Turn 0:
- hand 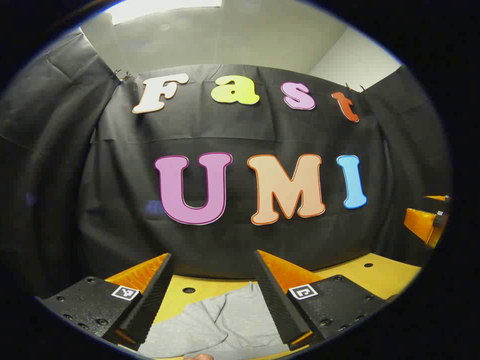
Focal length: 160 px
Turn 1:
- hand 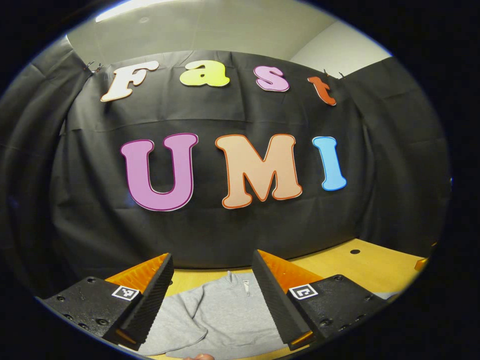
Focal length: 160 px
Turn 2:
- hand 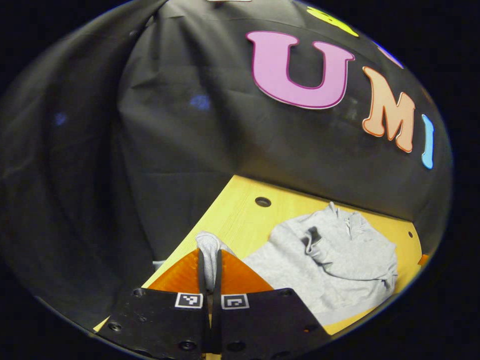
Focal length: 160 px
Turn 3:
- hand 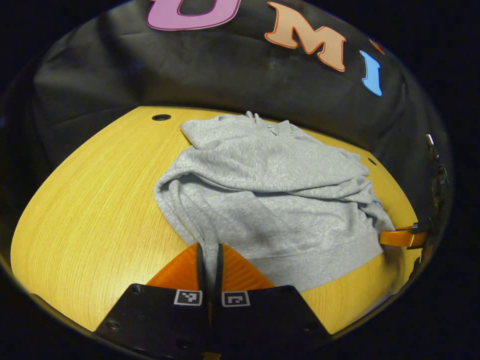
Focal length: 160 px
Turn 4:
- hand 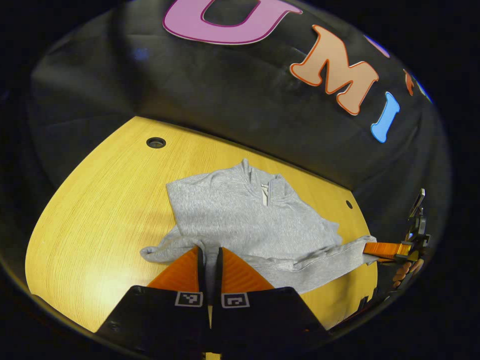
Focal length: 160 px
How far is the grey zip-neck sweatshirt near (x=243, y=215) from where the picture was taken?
Around 29.1 cm
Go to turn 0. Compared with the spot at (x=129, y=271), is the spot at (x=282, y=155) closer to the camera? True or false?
False
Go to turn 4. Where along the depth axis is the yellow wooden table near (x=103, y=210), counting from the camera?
Around 19.4 cm
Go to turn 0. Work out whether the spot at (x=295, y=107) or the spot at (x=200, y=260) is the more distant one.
The spot at (x=295, y=107)
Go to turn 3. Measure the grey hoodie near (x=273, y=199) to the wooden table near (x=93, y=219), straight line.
Around 22.1 cm
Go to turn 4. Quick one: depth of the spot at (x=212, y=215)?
Around 26.2 cm
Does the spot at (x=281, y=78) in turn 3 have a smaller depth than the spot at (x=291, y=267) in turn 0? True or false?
False
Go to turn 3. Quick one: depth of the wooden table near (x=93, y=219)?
Around 12.1 cm
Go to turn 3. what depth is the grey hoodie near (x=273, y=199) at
Around 19.4 cm
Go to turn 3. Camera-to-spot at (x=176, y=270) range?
Around 8.4 cm
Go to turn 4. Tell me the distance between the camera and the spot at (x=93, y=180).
Around 21.9 cm
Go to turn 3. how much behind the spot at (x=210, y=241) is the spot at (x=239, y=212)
Around 3.4 cm
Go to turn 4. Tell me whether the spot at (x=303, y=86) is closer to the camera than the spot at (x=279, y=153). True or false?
True
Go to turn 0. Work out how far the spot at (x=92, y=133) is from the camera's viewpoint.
Around 48.8 cm
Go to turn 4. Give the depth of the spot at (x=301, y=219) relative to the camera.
Around 34.6 cm
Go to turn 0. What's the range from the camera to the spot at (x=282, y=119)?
Around 69.4 cm
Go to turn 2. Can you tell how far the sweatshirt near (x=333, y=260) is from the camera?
Around 26.0 cm
